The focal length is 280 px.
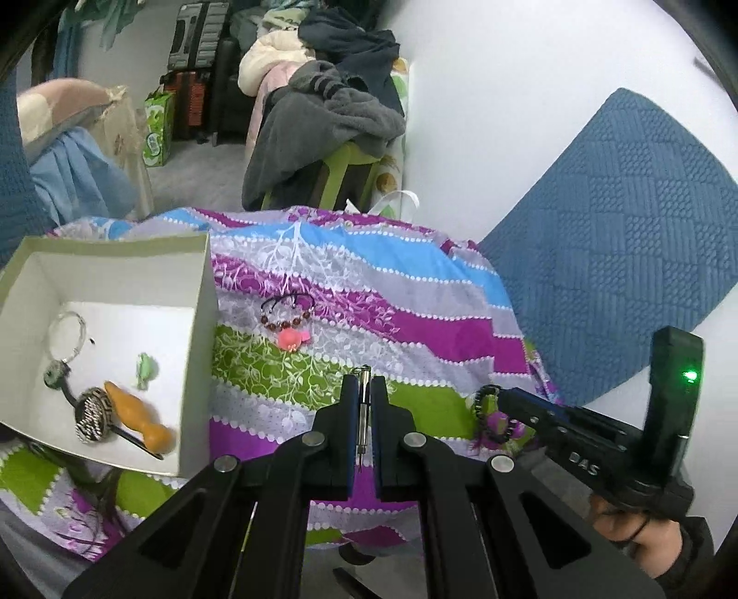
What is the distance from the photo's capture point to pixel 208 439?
19.4 centimetres

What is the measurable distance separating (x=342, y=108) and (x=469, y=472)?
718mm

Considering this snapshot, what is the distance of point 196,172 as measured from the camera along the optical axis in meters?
1.032

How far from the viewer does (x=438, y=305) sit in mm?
394

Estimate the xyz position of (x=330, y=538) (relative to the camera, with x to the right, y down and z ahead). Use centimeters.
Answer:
(-3.0, 21.2, 19.9)

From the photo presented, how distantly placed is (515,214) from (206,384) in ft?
1.668

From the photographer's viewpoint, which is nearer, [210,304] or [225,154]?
[210,304]

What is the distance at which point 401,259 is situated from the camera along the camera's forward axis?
40.5 centimetres

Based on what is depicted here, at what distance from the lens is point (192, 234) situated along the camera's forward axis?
18.7cm

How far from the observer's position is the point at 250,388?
0.242 metres

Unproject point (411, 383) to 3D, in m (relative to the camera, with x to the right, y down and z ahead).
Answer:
(0.055, 0.084, 0.314)

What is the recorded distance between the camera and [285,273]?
0.328 meters

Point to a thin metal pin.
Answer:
[363,406]

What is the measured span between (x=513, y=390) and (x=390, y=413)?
152 mm

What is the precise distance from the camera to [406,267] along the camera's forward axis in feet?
1.325

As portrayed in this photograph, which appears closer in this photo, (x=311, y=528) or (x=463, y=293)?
(x=311, y=528)

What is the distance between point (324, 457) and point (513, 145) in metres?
0.620

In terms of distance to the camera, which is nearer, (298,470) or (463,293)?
(298,470)
